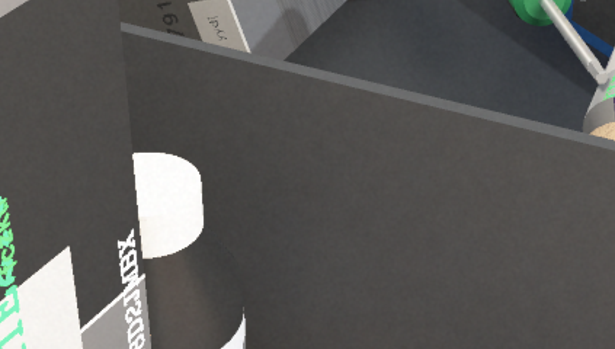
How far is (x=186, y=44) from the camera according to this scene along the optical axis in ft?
1.375

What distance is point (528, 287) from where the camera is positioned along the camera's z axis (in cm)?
40.5

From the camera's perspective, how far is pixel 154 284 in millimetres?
383

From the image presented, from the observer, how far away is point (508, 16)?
0.678 meters

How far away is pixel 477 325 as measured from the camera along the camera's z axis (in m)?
0.420

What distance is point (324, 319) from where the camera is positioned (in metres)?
0.447

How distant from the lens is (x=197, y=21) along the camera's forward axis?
23.09 inches

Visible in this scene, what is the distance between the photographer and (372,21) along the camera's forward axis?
0.677 metres
